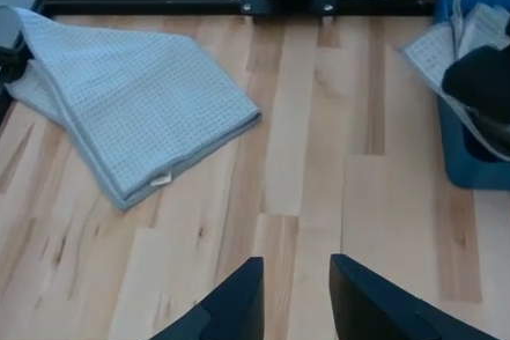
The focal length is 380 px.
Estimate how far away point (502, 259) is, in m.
0.36
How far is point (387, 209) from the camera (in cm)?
39.2
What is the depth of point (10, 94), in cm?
50.6
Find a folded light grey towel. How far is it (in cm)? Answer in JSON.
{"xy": [135, 105], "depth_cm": 47.4}
